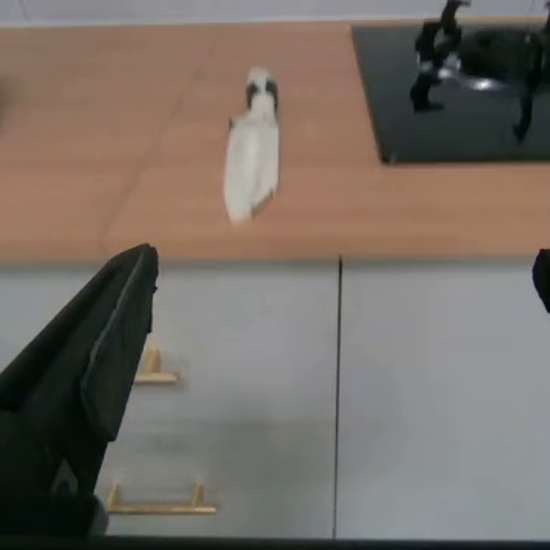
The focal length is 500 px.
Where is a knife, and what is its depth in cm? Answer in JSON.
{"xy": [251, 145], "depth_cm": 39.5}
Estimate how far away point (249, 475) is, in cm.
57.5
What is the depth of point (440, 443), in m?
0.542
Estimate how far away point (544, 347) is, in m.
0.428
